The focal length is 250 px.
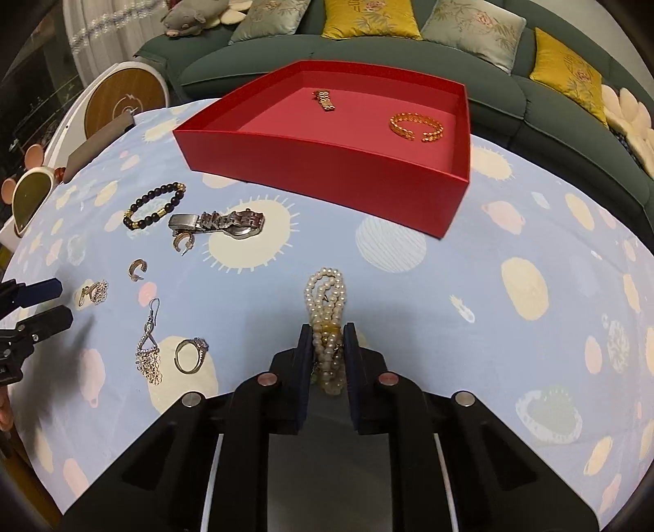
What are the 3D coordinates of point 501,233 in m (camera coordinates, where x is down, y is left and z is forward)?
(-0.024, -0.130, 0.155)

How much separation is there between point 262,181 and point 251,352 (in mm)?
128

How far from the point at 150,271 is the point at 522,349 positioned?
25.7 cm

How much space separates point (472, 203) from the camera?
171 millimetres

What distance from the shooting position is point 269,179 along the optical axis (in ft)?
0.590

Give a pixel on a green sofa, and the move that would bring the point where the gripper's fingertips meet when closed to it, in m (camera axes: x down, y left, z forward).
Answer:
[368, 53], offset (-0.695, -0.127, 0.442)

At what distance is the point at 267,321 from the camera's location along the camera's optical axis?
0.434 ft

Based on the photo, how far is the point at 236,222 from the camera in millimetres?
164

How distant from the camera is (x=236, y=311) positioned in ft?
0.447

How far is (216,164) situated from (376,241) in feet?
0.488

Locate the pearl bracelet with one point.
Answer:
(325,303)

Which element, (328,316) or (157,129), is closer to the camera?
(328,316)

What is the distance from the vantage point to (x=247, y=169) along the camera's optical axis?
180 mm

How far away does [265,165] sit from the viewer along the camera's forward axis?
6.64 inches

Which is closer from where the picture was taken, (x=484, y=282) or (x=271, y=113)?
(x=484, y=282)

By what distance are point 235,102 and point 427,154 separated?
0.693 ft

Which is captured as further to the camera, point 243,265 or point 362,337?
point 243,265

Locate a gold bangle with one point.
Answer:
(415, 127)

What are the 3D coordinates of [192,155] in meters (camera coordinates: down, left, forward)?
(-0.101, 0.124, 0.191)

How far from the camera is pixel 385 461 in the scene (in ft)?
0.293
